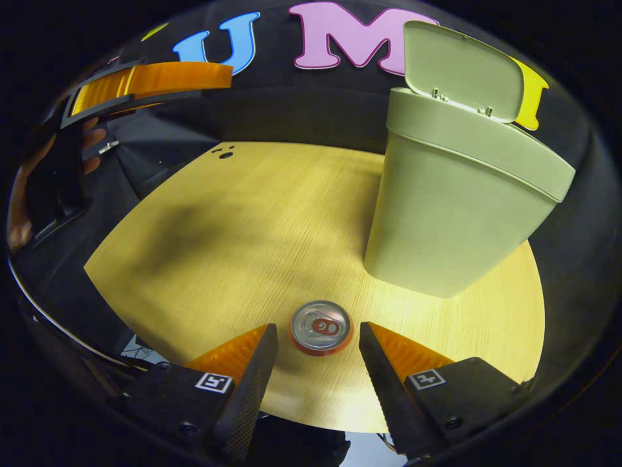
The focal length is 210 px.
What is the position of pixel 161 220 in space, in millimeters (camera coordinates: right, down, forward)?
(-365, -39, 415)

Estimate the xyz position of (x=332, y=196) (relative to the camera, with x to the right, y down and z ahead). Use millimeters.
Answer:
(47, -91, 444)

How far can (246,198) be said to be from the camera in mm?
453

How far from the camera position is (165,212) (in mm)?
438

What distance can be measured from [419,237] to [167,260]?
0.416 metres

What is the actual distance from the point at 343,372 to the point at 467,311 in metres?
0.215

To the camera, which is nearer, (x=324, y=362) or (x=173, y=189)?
(x=324, y=362)

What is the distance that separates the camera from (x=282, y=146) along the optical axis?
2.177 feet

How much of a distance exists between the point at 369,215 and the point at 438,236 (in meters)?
0.218

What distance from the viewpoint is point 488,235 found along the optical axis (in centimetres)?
15.1

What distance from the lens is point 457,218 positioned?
0.520 feet

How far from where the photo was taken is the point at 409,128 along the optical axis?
12.7cm

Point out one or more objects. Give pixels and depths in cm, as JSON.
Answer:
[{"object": "table", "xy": [223, 233], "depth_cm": 37.6}, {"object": "can", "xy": [321, 327], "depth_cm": 16.0}, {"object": "bin", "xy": [456, 207], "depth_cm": 15.2}]

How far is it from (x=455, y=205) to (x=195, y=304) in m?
0.363

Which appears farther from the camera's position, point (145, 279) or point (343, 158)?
point (343, 158)

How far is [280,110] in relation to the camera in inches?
20.96

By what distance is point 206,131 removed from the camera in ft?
2.210
